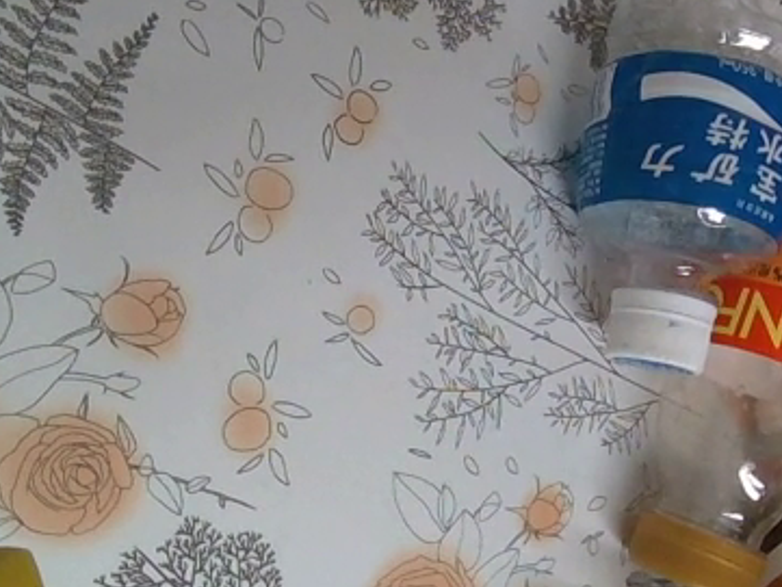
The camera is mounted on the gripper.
Which has the narrower real-world width, the blue-labelled bottle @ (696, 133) or the white cap @ (653, 328)? The white cap.
Given the white cap @ (653, 328), is the blue-labelled bottle down or up from it in the picture? Up.
Which way sideways should the white cap @ (653, 328) move so that it sits halfway across the photo horizontally? Left.
